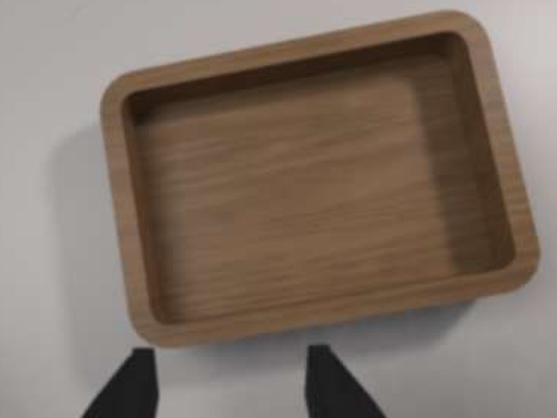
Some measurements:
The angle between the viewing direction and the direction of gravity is 9°.
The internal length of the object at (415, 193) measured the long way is 117 mm.
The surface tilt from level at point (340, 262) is 0°.
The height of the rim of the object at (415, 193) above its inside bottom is 16 mm.
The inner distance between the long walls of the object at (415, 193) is 80 mm.
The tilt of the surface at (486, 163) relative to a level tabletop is 90°.
